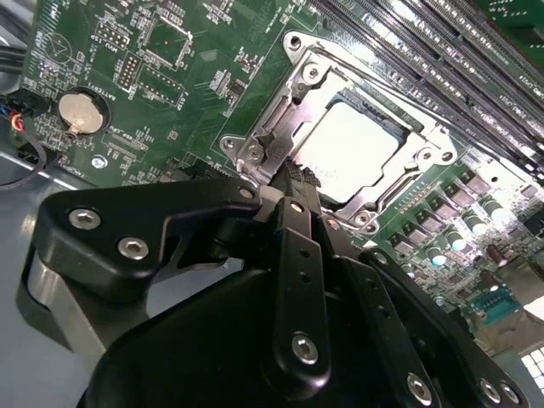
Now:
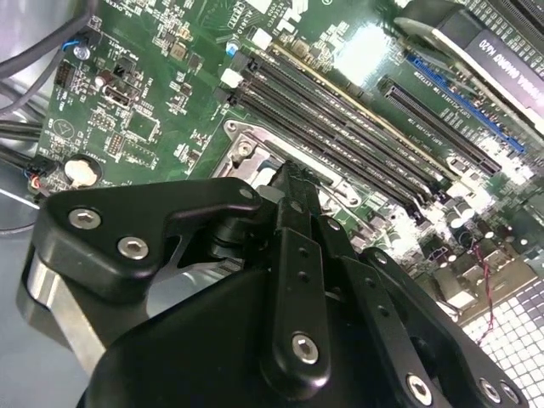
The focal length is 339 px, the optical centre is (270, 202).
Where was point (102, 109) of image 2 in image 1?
[111, 15]
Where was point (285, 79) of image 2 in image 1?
out of view
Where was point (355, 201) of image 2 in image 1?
[449, 157]
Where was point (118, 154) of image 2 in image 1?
[133, 86]
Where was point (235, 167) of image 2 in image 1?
[296, 102]
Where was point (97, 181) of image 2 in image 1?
[103, 127]
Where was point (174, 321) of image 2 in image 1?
on the gripper
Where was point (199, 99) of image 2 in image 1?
[250, 0]
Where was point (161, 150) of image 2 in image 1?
[192, 79]
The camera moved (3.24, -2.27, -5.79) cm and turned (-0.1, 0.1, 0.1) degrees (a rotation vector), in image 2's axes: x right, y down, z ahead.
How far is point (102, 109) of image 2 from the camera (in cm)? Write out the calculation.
Match in image 1: (111, 15)
Lens distortion: small
Without the rotation = (111, 15) rotated by (0.1, -0.1, -0.1) degrees = (110, 14)
Parallax in y = 14 - 109 = -95 px
Pixels from centre = 14 - 202 = -188 px
Depth = (focal length * move down - pixels from centre * move ahead) / parallax = (339 * (-2.27) - (-188) * (-5.79)) / (-95) = (-769.53 - 1088.52) / (-95) = -1858.05 / (-95) = 19.6 cm
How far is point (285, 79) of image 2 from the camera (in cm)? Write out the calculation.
Match in image 1: out of view, so can't triangulate
Depth: about 18.0 cm
